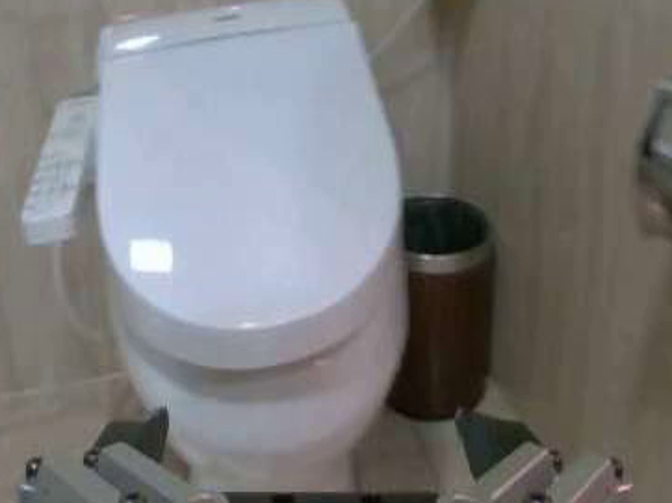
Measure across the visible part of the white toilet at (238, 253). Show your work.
Actual span ≈ 32.2 cm
Endpoints: (111, 269), (400, 233)
Apparent span = sqrt((400 - 111)^2 + (269 - 233)^2) = 291 px
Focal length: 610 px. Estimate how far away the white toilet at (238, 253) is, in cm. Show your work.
Depth = focal length * actual span / apparent span = 610 * 32.2 / 291 = 67.5 cm
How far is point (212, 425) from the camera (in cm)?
65.0
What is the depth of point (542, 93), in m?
1.004
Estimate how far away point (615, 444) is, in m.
0.897
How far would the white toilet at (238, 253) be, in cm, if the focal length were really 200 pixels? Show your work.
Depth = focal length * actual span / apparent span = 200 * 32.2 / 291 = 22.1 cm
